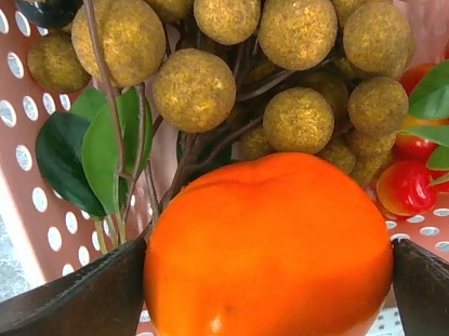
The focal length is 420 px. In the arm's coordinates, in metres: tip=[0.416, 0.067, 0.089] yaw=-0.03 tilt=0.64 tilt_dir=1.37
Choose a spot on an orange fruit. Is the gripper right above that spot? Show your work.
Orange fruit: pixel (262, 244)
Going straight down, the gripper lands at: (268, 244)
Offset right in the image ≈ -0.005 m
Offset up in the image ≈ 0.014 m
Image right, in the arm's axes = (cos(yaw), sin(yaw)) = (cos(-0.03), sin(-0.03)) = (1.000, -0.030)
Image up, in the arm's axes = (-sin(yaw), cos(yaw)) = (0.030, 1.000)
Move = offset right · image right + offset up · image up = -0.005 · (1.000, -0.030) + 0.014 · (0.030, 1.000) = (-0.005, 0.014) m
New position = tip + move = (0.416, 0.067) + (-0.005, 0.014) = (0.411, 0.081) m
Distance to move = √((-0.005)² + 0.014²) = 0.015 m
Lined up (within 0.02 m)? 0.015 < 0.02, so yes
